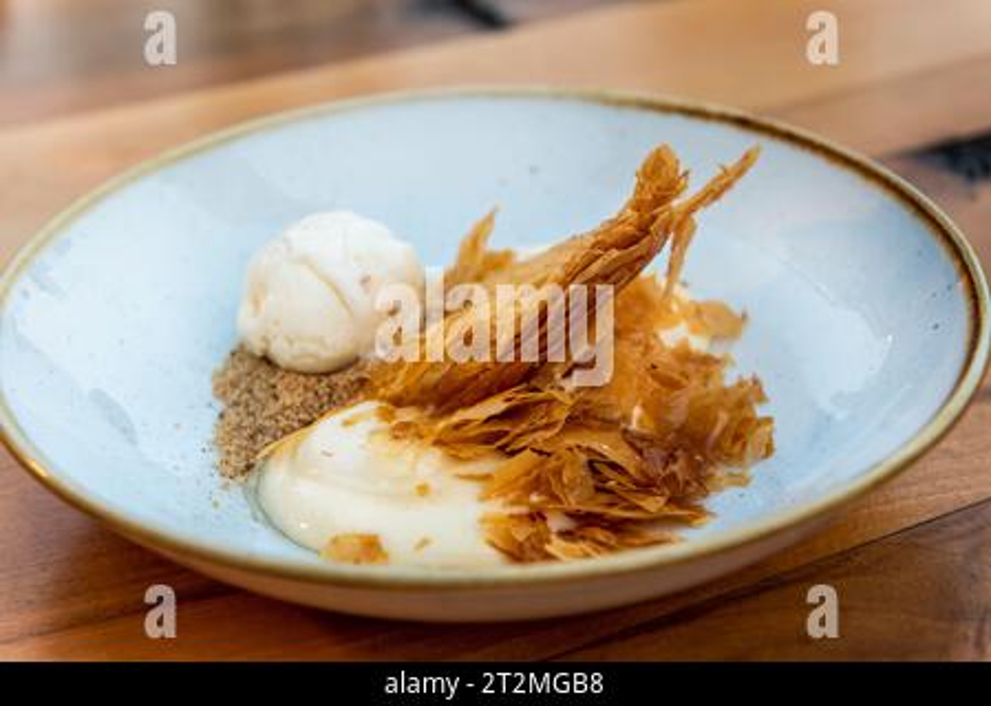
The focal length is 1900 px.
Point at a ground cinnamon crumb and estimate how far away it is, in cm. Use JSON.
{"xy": [270, 404], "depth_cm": 48.3}
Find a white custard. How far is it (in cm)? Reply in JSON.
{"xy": [378, 493], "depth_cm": 42.8}
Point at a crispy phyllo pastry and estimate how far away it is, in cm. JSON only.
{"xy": [594, 429], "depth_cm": 44.4}
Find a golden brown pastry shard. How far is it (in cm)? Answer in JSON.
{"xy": [539, 270], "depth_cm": 47.2}
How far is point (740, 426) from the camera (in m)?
0.447
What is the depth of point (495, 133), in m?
0.546
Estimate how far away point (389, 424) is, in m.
0.446
